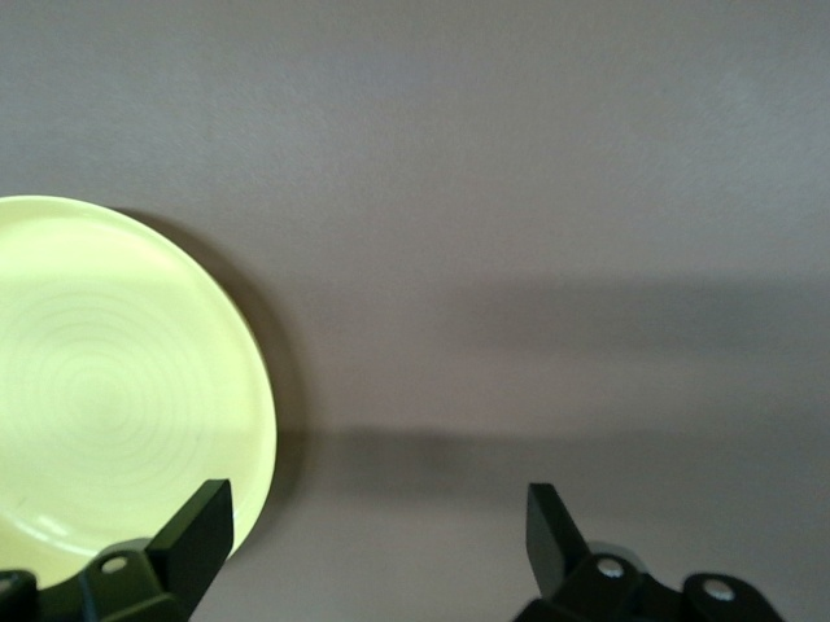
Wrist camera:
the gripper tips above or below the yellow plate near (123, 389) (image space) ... below
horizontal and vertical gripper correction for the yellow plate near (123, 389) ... 12.2 cm to the left and 1.8 cm up
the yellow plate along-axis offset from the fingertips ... 6.6 cm
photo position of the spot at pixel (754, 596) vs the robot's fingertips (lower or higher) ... lower
